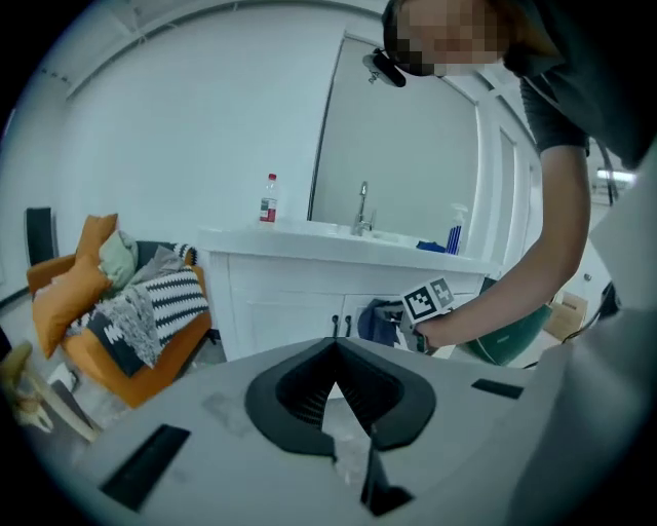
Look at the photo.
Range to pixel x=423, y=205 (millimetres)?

Its depth is about 1067mm.

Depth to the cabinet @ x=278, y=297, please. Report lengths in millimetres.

That's 369mm.

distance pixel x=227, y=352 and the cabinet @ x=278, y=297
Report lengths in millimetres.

Best guess: 267mm.

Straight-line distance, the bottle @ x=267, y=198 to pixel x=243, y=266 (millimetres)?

approx 343mm

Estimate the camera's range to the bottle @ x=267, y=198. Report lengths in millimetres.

I'd estimate 553mm.

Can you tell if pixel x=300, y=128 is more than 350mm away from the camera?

yes

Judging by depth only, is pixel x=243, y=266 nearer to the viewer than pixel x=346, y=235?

yes

